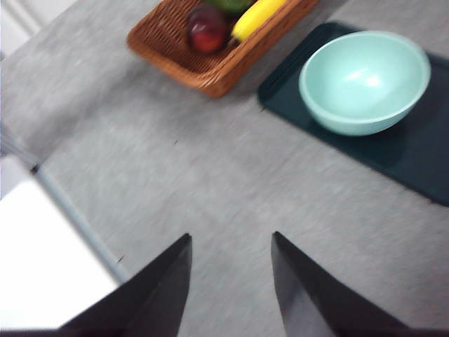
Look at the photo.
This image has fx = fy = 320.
object width the bowl at <362, 82> = 0.123 m
the black tray at <409, 152> → the bowl at <362, 82> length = 0.105 m
camera range to the basket at <158, 38> = 0.487 m
camera depth of the bowl at <362, 82> = 0.382 m
